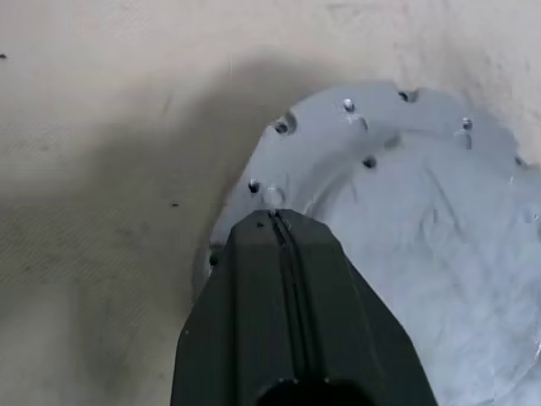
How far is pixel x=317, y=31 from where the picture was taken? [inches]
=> 6.5 inches
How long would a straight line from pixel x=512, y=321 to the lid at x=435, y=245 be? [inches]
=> 1.0 inches
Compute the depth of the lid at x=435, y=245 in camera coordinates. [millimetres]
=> 115 millimetres
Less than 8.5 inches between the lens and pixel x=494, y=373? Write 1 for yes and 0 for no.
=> 1
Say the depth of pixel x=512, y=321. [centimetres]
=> 11.9 centimetres
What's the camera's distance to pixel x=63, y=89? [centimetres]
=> 10.9 centimetres
